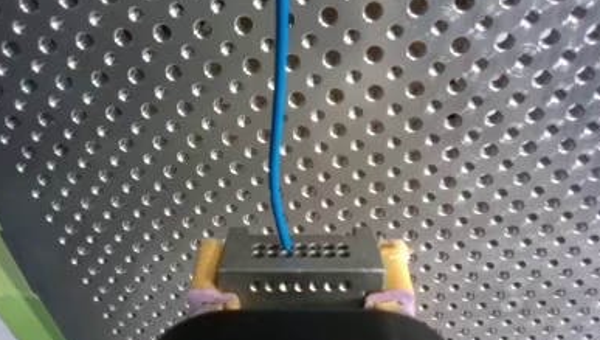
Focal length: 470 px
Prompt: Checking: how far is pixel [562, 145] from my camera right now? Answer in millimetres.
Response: The camera is 255 mm from pixel [562, 145].

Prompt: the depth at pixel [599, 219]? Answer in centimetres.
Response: It's 27.8 cm away.

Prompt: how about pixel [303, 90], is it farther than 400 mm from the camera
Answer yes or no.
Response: no

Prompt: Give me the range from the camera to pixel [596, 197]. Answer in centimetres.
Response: That's 26.9 cm.

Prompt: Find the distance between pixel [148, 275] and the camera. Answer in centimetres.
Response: It's roughly 32.9 cm from the lens.

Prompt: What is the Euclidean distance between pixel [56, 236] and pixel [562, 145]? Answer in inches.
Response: Around 12.4 in, point to point.

